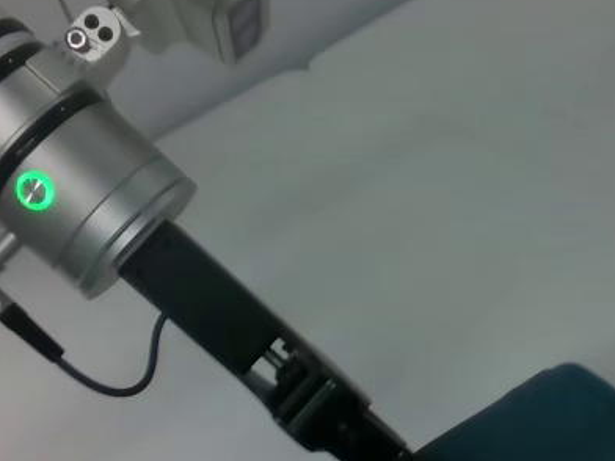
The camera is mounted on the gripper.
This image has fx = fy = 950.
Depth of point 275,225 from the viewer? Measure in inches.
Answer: 26.4 inches
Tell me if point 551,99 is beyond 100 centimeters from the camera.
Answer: no
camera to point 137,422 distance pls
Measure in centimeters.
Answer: 54.1 centimeters
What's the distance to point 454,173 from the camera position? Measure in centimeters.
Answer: 65.8 centimeters
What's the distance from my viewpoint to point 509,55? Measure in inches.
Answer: 30.6 inches
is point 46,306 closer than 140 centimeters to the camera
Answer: yes
